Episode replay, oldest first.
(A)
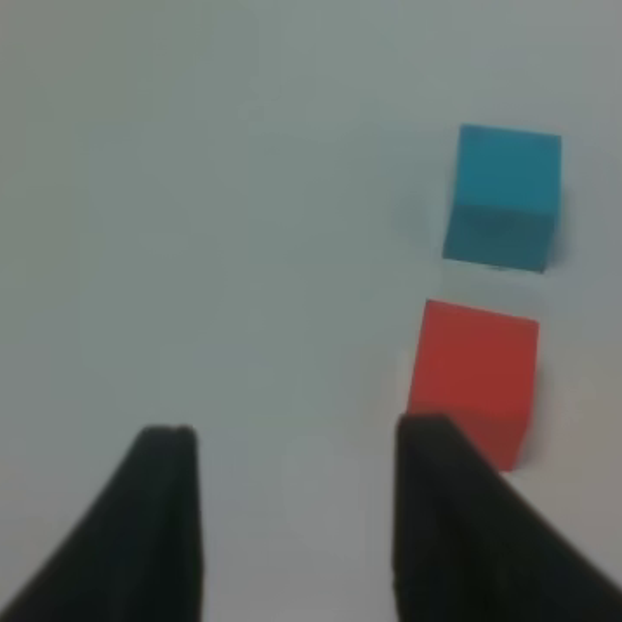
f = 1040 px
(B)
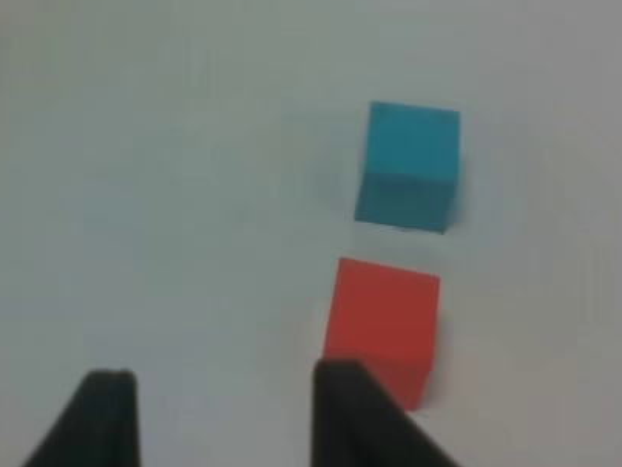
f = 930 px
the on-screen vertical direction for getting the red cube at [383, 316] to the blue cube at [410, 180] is up
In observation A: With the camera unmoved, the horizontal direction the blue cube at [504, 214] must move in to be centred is left.
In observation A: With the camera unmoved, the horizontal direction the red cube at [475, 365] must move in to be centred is left.
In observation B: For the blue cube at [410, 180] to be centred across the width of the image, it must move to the left.
